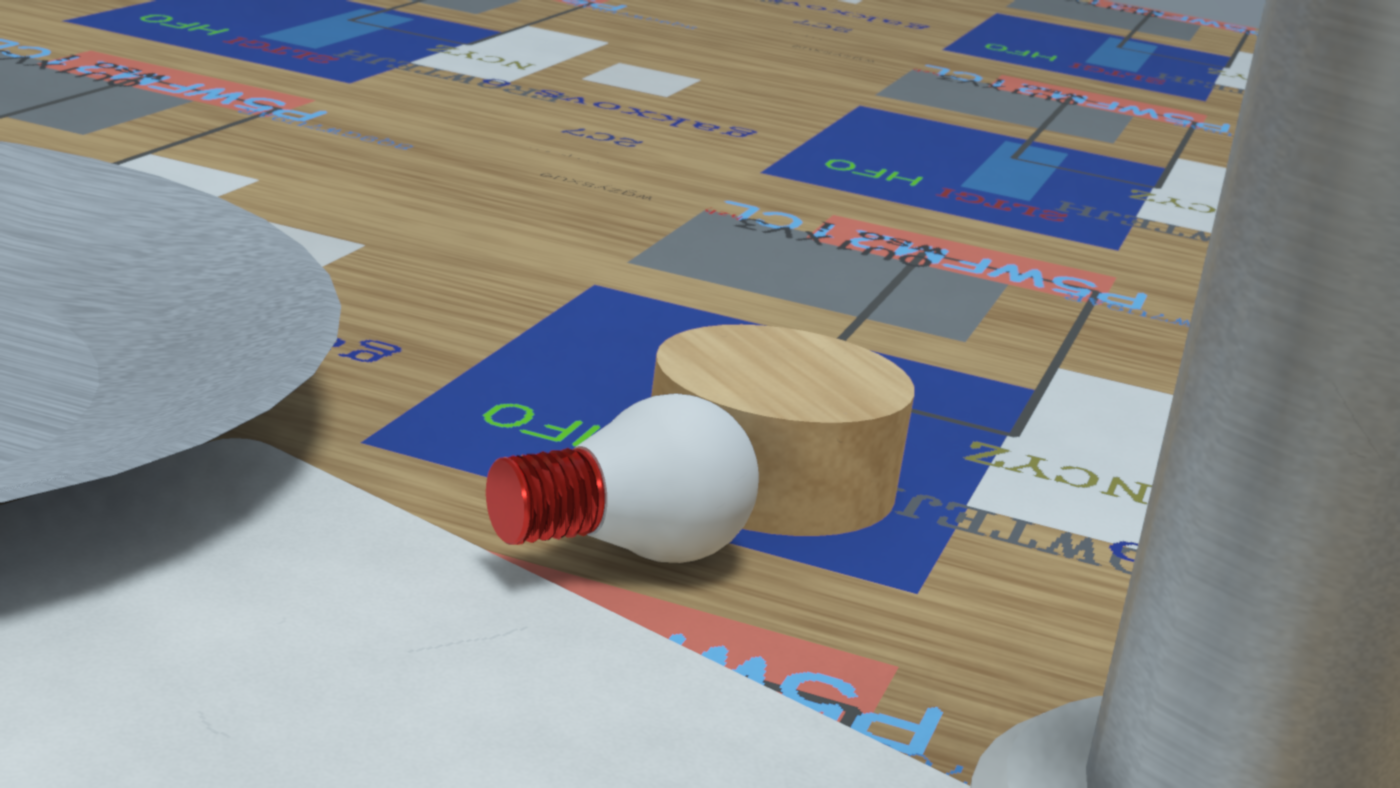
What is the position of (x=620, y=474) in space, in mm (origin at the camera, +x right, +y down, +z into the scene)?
(-15, 15, 364)

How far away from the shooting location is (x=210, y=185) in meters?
0.575

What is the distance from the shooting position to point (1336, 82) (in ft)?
0.689

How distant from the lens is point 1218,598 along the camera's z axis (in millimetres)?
231

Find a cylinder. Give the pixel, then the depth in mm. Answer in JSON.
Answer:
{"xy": [801, 420], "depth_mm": 395}

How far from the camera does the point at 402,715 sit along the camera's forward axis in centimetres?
32.0

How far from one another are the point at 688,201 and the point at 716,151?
0.069 metres

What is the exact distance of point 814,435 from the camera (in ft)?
1.299

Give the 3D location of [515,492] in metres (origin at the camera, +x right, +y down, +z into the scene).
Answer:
(-0.034, 0.018, 0.358)

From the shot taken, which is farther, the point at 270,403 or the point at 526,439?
the point at 526,439

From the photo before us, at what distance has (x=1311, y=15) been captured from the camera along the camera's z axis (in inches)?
8.34

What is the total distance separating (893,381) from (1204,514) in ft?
0.633

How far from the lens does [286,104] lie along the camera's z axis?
673 millimetres

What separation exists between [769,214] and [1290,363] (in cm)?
41.0

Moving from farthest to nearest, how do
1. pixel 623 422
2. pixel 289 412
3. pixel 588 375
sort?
pixel 588 375
pixel 289 412
pixel 623 422

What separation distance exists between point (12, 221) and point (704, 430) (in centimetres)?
20.9

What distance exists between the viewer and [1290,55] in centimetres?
21.5
